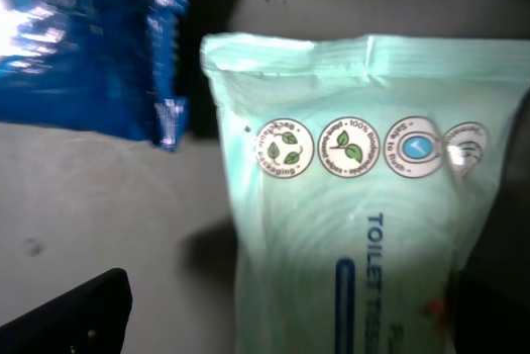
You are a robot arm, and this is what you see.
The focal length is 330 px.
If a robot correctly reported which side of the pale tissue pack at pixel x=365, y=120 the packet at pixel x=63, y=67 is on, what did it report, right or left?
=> left
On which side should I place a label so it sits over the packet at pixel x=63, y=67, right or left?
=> left
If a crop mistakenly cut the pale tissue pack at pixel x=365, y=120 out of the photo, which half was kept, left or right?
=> left
